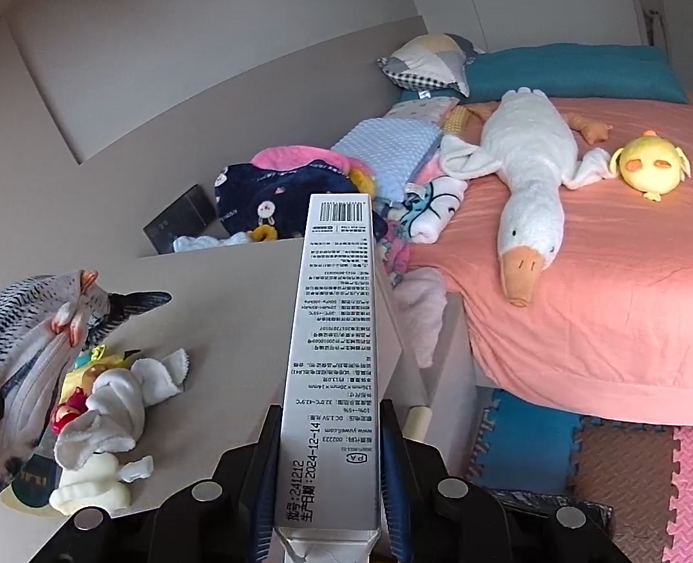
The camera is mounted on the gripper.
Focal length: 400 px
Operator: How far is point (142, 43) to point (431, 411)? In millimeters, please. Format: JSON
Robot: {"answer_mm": 921}
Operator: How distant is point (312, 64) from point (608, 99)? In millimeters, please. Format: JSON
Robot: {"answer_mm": 1243}
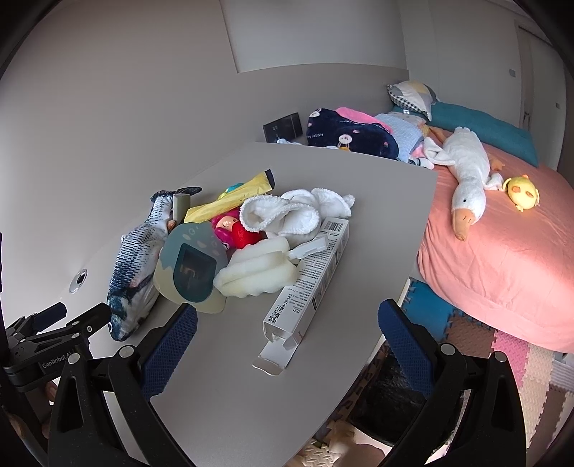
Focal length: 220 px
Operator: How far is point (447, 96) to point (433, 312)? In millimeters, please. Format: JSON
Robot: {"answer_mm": 2536}
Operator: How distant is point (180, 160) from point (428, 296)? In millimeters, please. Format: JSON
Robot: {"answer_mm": 1147}
